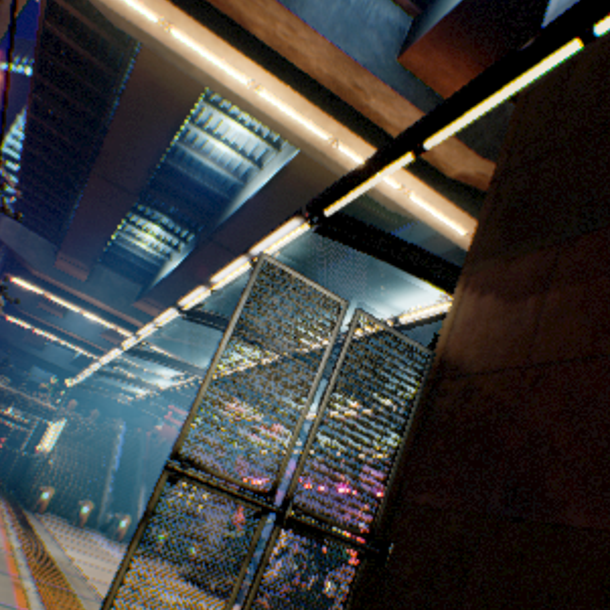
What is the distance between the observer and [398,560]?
21.4ft

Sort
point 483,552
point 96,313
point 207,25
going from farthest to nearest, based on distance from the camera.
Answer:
point 96,313, point 207,25, point 483,552

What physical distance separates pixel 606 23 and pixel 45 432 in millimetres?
46016

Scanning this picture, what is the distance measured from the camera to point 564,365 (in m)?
5.84

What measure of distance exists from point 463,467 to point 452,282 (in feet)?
14.0

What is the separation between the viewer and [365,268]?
33089mm

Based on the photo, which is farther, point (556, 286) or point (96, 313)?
point (96, 313)

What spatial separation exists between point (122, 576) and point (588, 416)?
171 inches

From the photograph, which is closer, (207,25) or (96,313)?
(207,25)

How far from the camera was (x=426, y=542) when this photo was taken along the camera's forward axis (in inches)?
247

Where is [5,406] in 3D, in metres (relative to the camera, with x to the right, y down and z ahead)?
(-20.79, 7.22, 45.98)

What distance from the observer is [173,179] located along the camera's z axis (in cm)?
2980

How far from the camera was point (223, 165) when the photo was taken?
2710 cm

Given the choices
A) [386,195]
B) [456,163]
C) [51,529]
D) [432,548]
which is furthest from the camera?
[51,529]

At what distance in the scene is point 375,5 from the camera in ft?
53.7

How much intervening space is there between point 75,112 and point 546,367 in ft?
87.1

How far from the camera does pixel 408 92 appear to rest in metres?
16.3

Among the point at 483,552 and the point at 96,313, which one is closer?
the point at 483,552

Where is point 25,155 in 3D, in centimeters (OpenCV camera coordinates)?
(-1361, -721, 3328)

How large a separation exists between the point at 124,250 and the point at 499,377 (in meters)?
36.6

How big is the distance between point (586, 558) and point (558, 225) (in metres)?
3.71

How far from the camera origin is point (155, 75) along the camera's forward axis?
2081 centimetres

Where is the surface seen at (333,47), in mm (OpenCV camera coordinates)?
(712, -5952, 15661)
